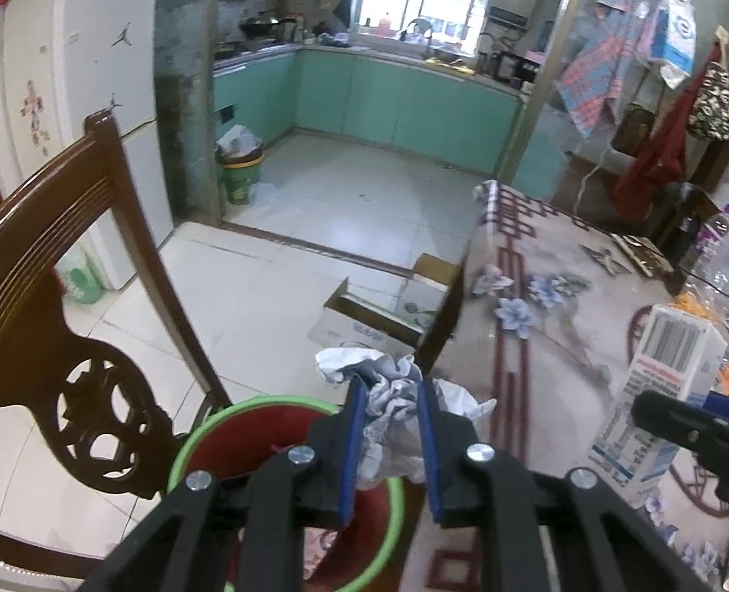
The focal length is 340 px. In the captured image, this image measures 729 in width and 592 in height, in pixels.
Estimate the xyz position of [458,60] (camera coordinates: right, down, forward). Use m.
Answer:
(0.682, -1.835, 2.098)

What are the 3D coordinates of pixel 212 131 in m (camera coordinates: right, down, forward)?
(-0.697, -0.735, 1.295)

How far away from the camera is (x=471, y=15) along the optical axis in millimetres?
2014

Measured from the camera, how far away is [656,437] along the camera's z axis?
10.1 centimetres

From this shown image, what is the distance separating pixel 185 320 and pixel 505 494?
1.498 ft

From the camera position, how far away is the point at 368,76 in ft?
6.985

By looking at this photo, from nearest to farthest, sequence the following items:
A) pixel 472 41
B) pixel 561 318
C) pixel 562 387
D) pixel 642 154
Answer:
1. pixel 562 387
2. pixel 561 318
3. pixel 642 154
4. pixel 472 41

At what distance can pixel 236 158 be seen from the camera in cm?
158.0

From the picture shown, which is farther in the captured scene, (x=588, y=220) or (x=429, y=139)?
(x=429, y=139)

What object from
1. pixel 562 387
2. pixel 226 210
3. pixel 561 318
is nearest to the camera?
pixel 562 387

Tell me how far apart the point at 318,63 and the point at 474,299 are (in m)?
2.487

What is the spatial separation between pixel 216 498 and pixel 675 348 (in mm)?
184

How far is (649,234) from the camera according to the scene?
3.247 feet

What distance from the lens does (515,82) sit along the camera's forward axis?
2.045 meters

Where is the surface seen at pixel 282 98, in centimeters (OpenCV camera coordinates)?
(-62.7, -144.6, 215.1)

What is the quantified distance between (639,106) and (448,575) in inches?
50.06

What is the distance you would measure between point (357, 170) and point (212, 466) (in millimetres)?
2129

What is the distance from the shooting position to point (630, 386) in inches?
4.89

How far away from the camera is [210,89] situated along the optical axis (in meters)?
1.136

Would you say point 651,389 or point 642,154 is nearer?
point 651,389

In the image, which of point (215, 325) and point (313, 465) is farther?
point (215, 325)

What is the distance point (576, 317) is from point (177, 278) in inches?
57.89

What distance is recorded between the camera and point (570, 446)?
28.0cm
